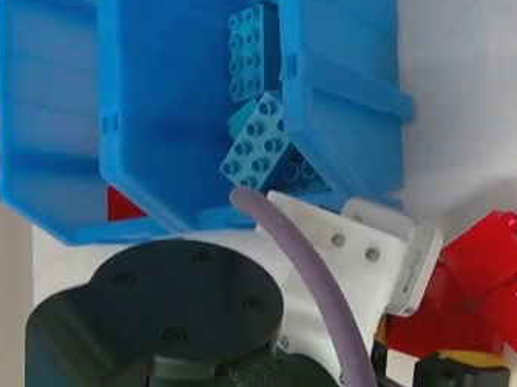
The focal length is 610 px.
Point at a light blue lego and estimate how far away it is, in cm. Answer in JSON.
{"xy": [261, 153], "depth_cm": 37.7}
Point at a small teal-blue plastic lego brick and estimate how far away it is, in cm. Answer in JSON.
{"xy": [253, 28], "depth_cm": 41.6}
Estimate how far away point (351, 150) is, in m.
0.31
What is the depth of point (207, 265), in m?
0.19
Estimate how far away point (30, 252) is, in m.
0.73
